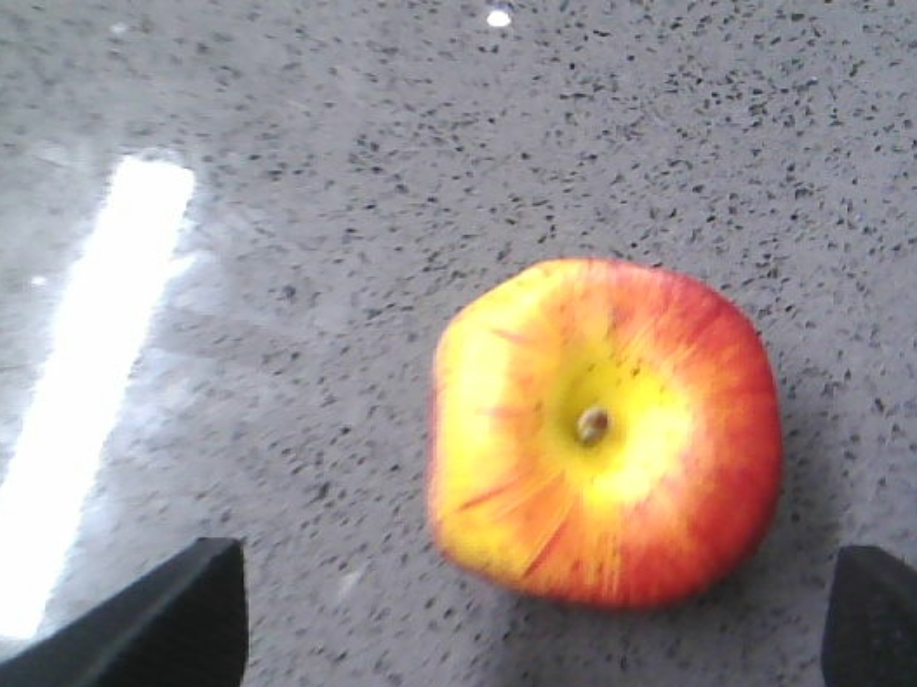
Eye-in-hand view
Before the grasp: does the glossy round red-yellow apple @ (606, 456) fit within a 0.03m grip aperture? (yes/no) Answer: No.
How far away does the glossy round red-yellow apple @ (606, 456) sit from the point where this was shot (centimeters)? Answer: 15.1cm.
